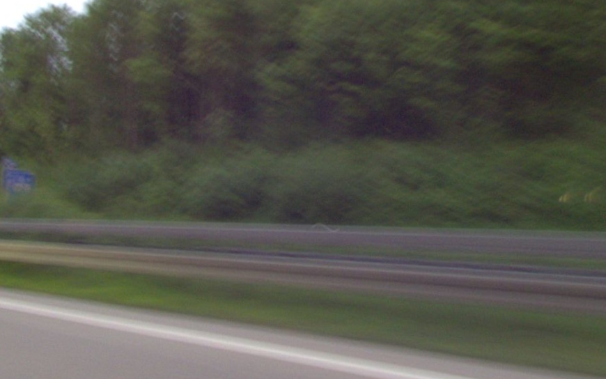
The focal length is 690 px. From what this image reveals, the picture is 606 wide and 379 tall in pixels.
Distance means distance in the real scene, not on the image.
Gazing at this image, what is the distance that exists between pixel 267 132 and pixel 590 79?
22.0m

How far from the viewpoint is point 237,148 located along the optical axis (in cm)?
5291

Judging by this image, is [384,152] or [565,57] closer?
[565,57]

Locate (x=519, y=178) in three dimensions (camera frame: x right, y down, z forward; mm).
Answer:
(10476, -495, 34576)

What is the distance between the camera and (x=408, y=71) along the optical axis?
133ft

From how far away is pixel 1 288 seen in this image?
12.1 metres

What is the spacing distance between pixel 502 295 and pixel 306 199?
33.3 metres

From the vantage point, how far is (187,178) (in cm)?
5183

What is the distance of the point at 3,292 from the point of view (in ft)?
37.8

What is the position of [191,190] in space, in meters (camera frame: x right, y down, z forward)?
(-7.68, 0.07, 47.36)

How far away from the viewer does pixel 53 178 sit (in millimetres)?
64148

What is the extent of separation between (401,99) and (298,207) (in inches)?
444

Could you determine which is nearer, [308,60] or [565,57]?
[565,57]

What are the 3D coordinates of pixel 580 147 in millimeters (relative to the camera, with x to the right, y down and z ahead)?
(13438, -1976, 34667)

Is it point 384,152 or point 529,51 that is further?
point 384,152

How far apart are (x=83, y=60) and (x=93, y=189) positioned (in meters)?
14.7

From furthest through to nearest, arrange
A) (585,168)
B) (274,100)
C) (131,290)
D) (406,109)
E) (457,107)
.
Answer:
1. (274,100)
2. (406,109)
3. (457,107)
4. (585,168)
5. (131,290)

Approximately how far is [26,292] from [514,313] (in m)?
8.03

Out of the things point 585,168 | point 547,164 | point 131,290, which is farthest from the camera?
point 547,164

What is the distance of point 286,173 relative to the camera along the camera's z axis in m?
40.8

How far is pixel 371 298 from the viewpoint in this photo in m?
9.10

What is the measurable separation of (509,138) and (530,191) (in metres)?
5.19

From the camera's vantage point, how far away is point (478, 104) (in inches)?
1664
